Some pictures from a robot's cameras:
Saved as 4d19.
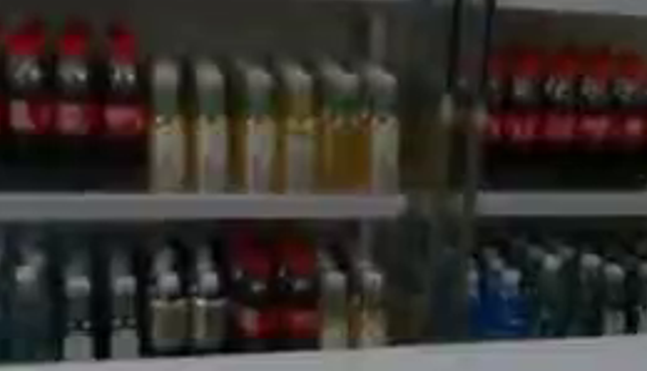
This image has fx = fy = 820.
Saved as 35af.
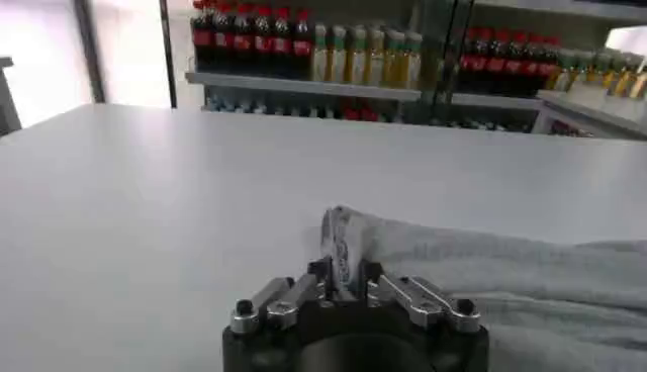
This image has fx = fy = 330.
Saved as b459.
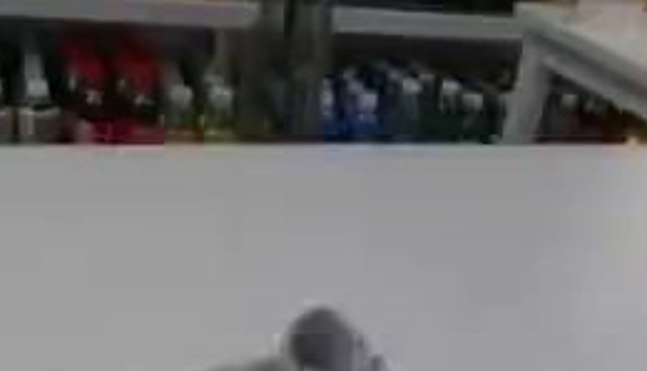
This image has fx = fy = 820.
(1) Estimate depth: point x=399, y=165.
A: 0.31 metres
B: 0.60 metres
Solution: B
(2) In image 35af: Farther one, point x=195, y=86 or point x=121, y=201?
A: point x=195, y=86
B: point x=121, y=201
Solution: A
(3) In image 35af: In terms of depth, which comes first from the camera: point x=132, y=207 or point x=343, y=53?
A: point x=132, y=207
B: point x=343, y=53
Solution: A
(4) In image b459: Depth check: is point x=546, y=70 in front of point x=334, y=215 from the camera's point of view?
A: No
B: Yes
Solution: A
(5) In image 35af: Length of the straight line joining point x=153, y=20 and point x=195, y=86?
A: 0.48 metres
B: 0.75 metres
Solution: B
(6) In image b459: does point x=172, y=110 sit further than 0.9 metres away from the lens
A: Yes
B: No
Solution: A
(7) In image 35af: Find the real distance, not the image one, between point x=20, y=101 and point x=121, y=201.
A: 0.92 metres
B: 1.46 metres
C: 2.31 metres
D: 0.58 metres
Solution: C
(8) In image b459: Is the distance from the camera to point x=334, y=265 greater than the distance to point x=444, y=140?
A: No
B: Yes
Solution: A
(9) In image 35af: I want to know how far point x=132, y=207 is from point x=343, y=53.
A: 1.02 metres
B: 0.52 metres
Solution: A
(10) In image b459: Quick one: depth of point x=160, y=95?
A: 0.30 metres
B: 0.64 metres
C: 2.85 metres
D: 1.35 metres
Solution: D
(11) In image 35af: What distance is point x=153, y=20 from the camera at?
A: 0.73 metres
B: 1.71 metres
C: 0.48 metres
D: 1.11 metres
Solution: B
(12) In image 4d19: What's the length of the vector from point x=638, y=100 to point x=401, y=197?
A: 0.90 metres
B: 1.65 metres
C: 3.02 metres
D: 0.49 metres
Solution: D
